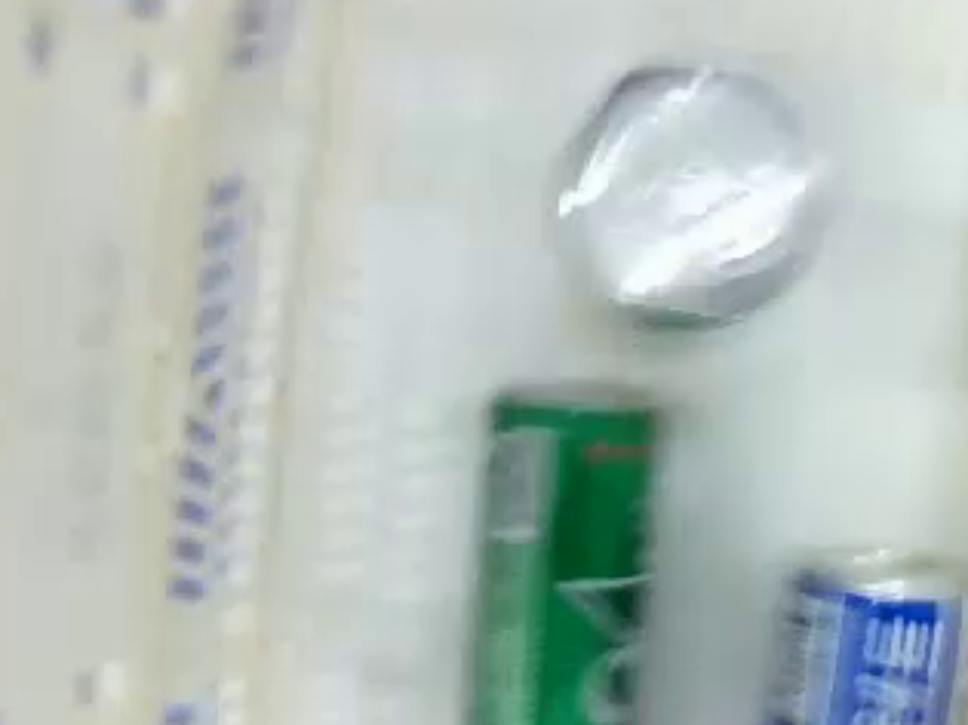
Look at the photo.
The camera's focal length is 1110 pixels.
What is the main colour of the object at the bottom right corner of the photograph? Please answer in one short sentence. The object is mainly blue.
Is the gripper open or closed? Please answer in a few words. No gripper is visible.
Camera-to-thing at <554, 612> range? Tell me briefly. I'd say 30.0 centimeters.
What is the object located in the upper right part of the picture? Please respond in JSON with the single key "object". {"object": "shiny silver rounded object"}
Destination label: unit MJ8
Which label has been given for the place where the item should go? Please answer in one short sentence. The item should go to unit MJ8.
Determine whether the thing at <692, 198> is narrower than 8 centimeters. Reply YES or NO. YES.
